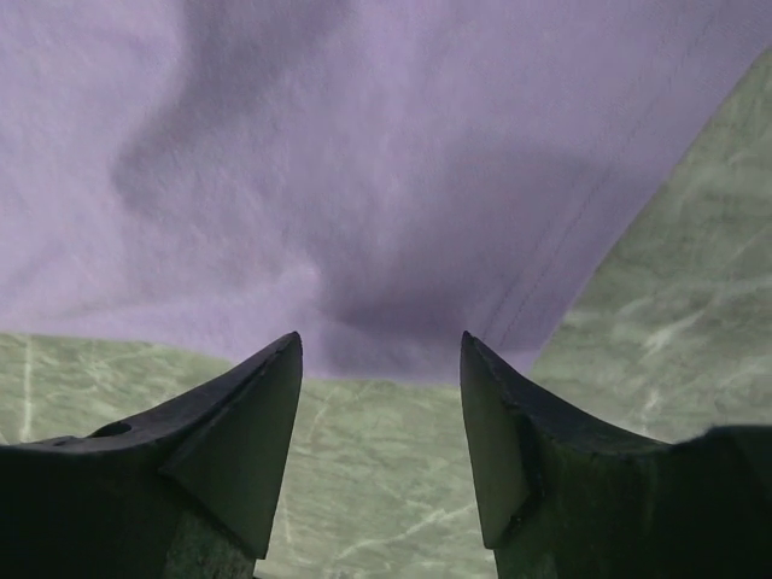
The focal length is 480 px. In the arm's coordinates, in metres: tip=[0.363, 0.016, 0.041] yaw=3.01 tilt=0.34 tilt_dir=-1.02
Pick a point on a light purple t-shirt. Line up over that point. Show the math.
Light purple t-shirt: at (362, 157)
Where the gripper would land: (398, 295)
Offset right in the image ≈ -0.011 m
Offset up in the image ≈ 0.050 m
Image right, in the arm's axes = (cos(yaw), sin(yaw)) = (cos(3.01), sin(3.01)) = (-0.991, 0.131)
Image up, in the arm's axes = (-sin(yaw), cos(yaw)) = (-0.131, -0.991)
Move = offset right × image right + offset up × image up = -0.011 × (-0.991, 0.131) + 0.050 × (-0.131, -0.991) = (0.004, -0.051) m
New position = tip + move = (0.363, 0.016) + (0.004, -0.051) = (0.367, -0.035) m
Distance to move = √(0.004² + (-0.051)²) = 0.051 m
Lined up already (within 0.02 m)? 0.051 ≥ 0.02, so no
